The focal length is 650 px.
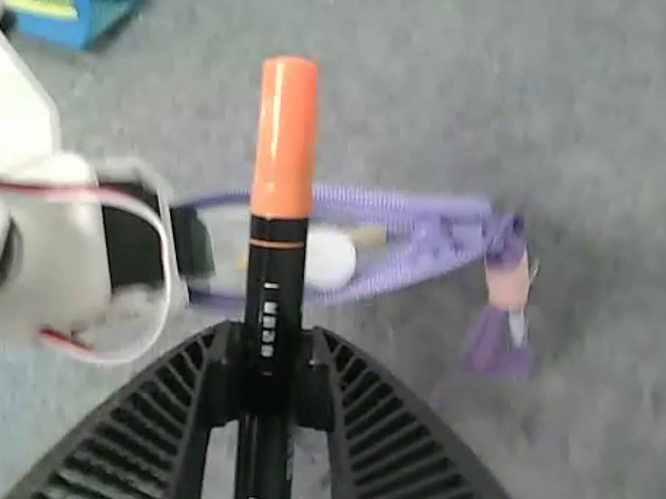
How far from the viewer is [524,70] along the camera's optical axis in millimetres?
464

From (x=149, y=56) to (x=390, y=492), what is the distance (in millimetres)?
571

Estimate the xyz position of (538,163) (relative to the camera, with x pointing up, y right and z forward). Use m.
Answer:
(0.055, 0.132, 0.425)

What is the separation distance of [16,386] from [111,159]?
193 millimetres

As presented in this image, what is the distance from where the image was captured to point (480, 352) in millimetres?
378

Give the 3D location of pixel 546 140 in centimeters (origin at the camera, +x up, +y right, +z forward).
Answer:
(7.1, 13.9, 43.2)

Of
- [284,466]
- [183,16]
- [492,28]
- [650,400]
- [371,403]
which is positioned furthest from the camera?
[183,16]

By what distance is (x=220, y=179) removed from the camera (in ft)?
1.626

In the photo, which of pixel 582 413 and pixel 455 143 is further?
pixel 455 143

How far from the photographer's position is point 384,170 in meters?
0.457

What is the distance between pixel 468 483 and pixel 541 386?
29.0 centimetres

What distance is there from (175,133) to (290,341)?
1.424 feet

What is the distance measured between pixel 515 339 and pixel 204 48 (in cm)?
37.4

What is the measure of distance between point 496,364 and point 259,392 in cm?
26.5

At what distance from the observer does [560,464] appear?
0.340 m

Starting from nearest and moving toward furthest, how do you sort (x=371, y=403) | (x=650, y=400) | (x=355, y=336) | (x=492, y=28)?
(x=371, y=403), (x=650, y=400), (x=355, y=336), (x=492, y=28)

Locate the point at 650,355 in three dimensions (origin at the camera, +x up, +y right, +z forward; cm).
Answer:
(-5.6, 16.7, 35.2)

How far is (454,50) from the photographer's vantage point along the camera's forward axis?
0.492 m

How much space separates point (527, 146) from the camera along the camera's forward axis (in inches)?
17.06

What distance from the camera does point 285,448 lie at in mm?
135

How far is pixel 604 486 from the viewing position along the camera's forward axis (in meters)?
0.330

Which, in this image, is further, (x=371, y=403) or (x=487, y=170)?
(x=487, y=170)

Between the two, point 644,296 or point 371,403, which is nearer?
point 371,403
